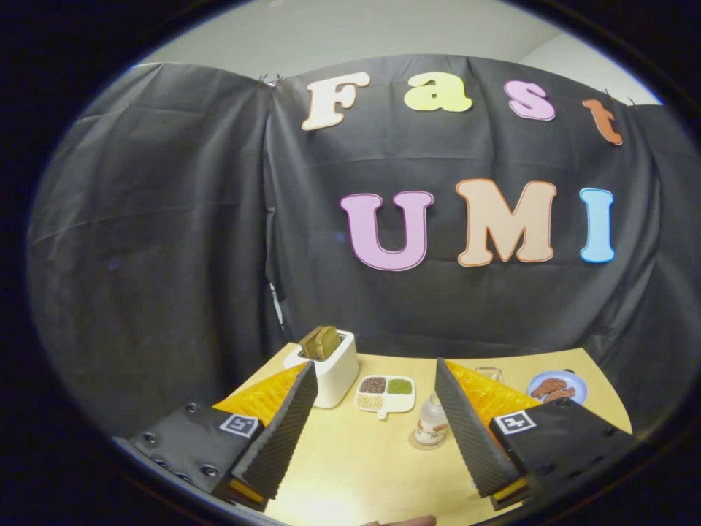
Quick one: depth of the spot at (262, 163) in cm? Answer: About 88.4 centimetres
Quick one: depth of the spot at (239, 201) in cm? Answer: About 83.5 centimetres
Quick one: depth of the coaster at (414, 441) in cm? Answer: About 35.8 centimetres
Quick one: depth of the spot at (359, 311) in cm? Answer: About 86.1 centimetres
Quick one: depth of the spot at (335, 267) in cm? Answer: About 85.5 centimetres
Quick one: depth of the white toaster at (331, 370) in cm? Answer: About 49.1 centimetres
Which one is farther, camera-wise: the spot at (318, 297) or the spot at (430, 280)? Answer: The spot at (318, 297)
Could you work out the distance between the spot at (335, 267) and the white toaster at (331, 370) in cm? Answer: About 44.5 centimetres
